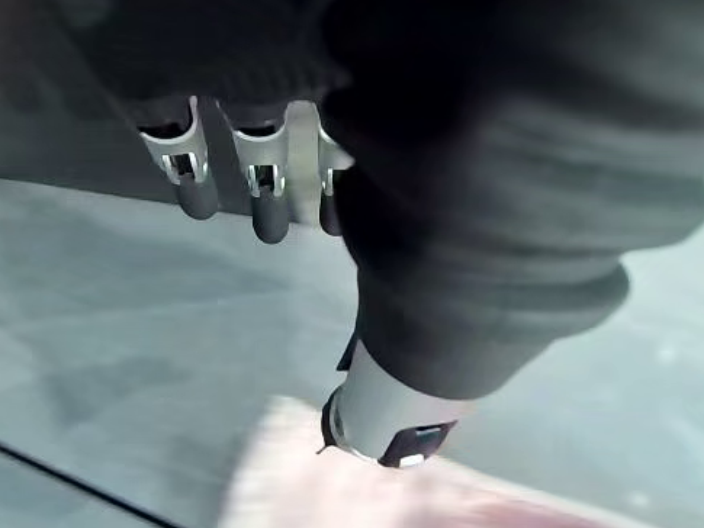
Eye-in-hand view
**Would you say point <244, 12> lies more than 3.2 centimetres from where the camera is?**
yes

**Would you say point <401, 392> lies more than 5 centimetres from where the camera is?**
yes

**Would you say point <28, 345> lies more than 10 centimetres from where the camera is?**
yes

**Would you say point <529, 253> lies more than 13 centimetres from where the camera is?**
no

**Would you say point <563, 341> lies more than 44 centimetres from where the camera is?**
no

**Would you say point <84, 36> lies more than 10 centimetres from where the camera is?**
no

